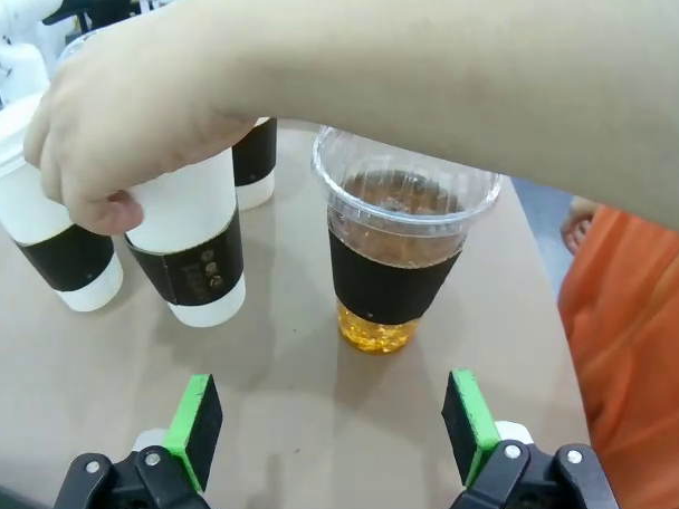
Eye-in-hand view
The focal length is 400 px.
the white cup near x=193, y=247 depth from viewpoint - 218 mm
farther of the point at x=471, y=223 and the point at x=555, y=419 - the point at x=555, y=419
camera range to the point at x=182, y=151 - 120 mm
